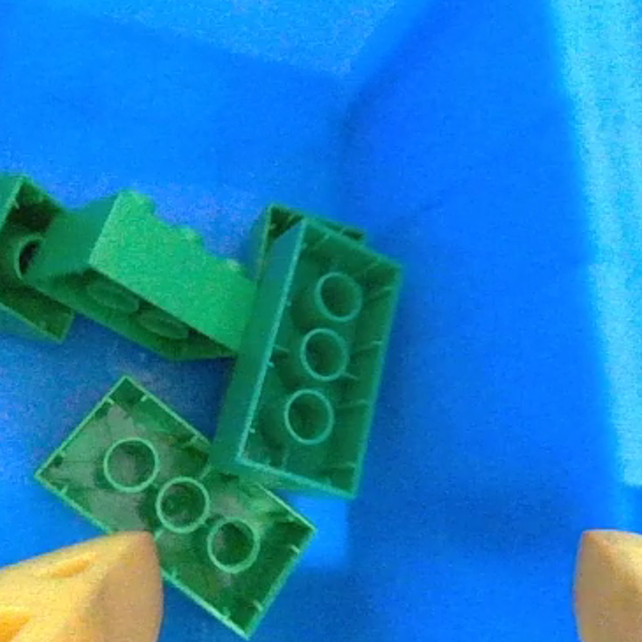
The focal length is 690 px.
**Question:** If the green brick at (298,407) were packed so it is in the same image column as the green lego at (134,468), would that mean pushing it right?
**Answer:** no

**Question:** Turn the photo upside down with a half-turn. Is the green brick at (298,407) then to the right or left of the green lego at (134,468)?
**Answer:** left

